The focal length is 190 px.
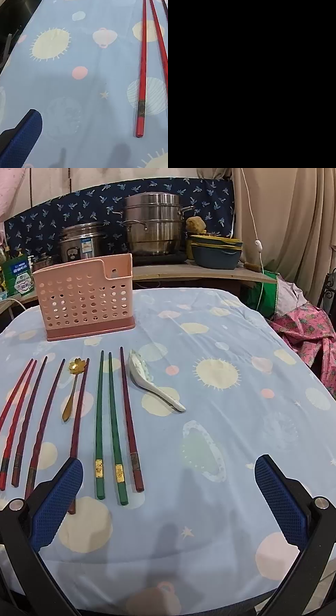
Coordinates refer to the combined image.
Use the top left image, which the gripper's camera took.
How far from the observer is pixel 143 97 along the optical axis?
194 mm

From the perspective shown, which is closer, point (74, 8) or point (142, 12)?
point (142, 12)

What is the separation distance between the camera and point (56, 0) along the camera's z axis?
1.108 ft

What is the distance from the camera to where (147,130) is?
17.5 centimetres

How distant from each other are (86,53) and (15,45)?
0.441ft

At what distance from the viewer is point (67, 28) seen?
0.285 metres

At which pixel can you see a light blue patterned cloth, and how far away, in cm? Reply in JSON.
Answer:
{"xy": [86, 46], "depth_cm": 25.4}

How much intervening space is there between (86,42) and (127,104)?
11.0cm

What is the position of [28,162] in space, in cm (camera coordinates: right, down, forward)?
(-6.3, 8.7, 18.6)

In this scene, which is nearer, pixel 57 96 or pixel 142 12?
pixel 57 96

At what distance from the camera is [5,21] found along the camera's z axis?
0.629 m

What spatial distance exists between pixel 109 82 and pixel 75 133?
0.233 feet

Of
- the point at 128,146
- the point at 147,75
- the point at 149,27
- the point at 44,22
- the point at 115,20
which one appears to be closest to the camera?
the point at 128,146

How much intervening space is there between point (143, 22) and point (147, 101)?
12.7 centimetres

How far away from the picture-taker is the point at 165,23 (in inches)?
9.61

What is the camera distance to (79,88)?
0.221m

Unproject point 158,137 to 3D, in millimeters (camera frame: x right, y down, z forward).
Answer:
(71, 55, 169)

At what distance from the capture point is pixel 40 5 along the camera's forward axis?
0.348 metres
